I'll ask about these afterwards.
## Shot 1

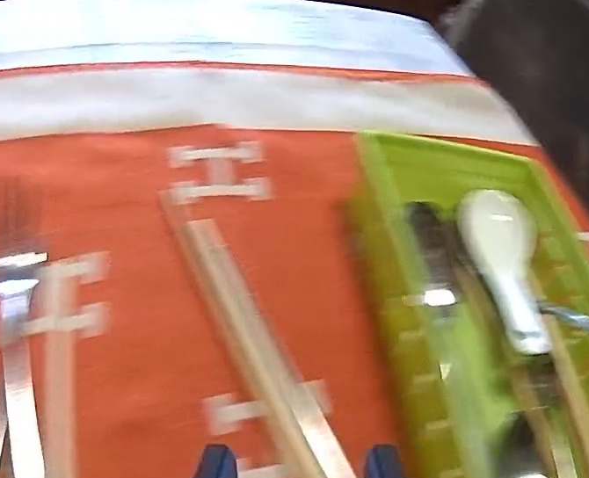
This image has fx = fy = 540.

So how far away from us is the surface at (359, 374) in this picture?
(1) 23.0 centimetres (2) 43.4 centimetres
(1)
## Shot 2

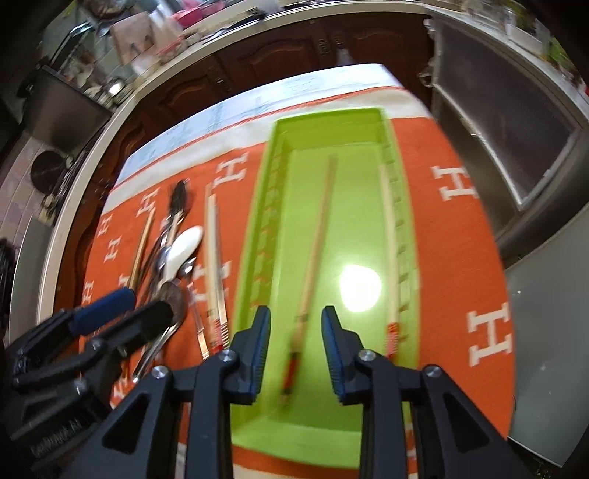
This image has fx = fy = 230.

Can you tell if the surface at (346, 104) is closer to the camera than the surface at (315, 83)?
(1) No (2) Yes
(2)
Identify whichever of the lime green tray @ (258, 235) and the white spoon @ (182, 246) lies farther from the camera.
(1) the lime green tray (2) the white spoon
(2)
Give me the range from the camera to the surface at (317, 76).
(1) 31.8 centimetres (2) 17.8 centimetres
(1)
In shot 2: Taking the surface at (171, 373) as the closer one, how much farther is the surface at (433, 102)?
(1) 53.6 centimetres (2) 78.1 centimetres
(1)
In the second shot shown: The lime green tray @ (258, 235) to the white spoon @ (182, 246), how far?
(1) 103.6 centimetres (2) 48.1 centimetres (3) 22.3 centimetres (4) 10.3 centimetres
(4)
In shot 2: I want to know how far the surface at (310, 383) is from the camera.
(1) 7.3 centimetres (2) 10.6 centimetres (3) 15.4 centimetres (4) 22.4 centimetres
(3)
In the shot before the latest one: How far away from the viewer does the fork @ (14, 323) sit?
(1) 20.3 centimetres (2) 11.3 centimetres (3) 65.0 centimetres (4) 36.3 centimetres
(1)
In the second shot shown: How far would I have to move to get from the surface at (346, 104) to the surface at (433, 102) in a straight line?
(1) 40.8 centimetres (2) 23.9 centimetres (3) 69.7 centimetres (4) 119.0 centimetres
(3)
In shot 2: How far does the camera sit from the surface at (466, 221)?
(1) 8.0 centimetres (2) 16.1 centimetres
(2)
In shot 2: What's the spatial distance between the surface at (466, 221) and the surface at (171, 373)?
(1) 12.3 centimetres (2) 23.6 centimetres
(2)
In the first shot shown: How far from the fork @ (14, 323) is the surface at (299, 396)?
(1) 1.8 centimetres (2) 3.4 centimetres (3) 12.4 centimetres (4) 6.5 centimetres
(3)
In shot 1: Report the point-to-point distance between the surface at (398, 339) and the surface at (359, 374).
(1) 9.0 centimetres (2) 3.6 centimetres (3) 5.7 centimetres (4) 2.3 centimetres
(4)
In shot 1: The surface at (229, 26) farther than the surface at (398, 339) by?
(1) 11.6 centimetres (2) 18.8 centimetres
(2)
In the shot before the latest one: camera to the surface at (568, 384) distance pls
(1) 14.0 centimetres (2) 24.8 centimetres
(2)
